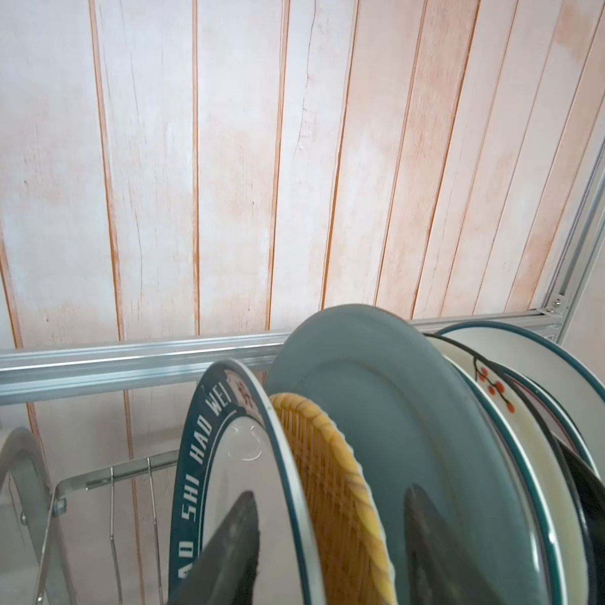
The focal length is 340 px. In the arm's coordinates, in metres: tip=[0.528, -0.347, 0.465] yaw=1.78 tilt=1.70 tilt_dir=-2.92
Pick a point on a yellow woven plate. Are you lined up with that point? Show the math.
Yellow woven plate: pixel (351, 540)
Where the gripper would land if lowered vertically: (326, 534)
Error right in the picture ≈ 0.014 m
Error up in the picture ≈ 0.026 m
Picture right, in the arm's axes = (cos(yaw), sin(yaw)) = (cos(1.78), sin(1.78)) = (-0.208, 0.978)
Picture up, in the arm's axes = (-sin(yaw), cos(yaw)) = (-0.978, -0.208)
Move = error right · picture right + error up · picture up = 0.014 · (-0.208, 0.978) + 0.026 · (-0.978, -0.208) = (-0.028, 0.008) m
New position = tip + move = (0.528, -0.347) + (-0.028, 0.008) = (0.500, -0.339) m
Distance to move = √((-0.028)² + 0.008²) = 0.029 m
Lined up (within 0.02 m)? 0.029 ≥ 0.02, so no
